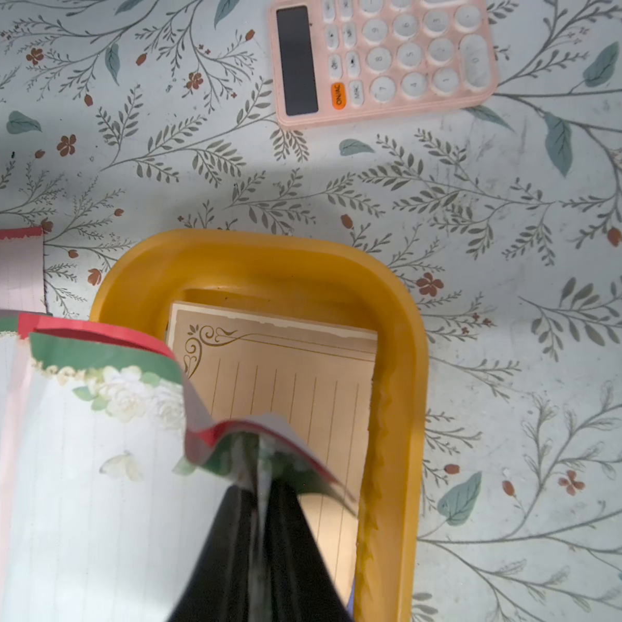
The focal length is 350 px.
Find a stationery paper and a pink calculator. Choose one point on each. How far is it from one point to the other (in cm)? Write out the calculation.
Stationery paper: pixel (287, 368), depth ≈ 21.5 cm
Pink calculator: pixel (367, 59), depth ≈ 22.8 cm
Difference in the image plane ≈ 19.4 cm
Depth difference = 22.8 - 21.5 = 1.3 cm
Total distance = sqrt(difference in the image plane^2 + depth difference^2) = sqrt(19.4^2 + 1.3^2) = 19.4 cm
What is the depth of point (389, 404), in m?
0.184
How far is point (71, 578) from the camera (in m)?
0.108
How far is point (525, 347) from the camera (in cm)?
21.2
